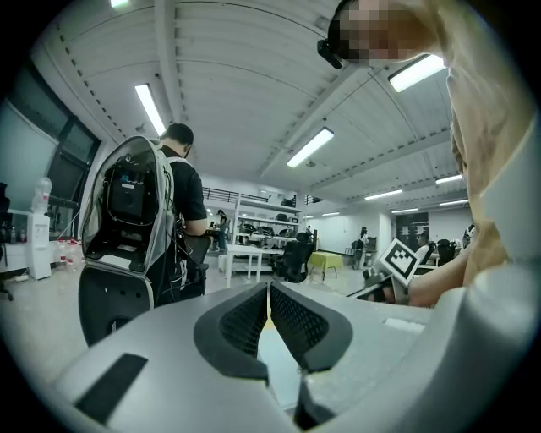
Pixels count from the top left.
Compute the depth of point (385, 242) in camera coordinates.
The camera is 15.7 ft from point (385, 242).
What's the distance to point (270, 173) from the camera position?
Point (270, 173) sits about 13.2 ft away.
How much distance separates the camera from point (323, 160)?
I'd estimate 9.7 ft.
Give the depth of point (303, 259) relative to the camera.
I'd say 7.1 ft.
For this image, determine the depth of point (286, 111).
I'd say 5.6 ft.
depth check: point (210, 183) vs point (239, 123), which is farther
Farther: point (210, 183)
